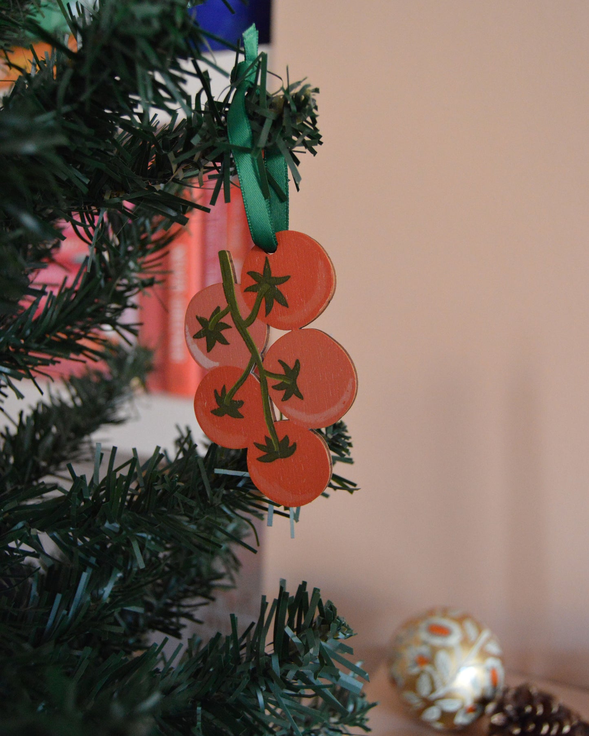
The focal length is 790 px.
farthest of the gold bauble and the tomato ornament @ column 247, row 320 ... the gold bauble
farthest of the green ribbon and the spot at column 547, row 581 ... the spot at column 547, row 581
the spot at column 427, row 303 depth ... 48 cm
the spot at column 490, row 47 camera distance ... 45 cm
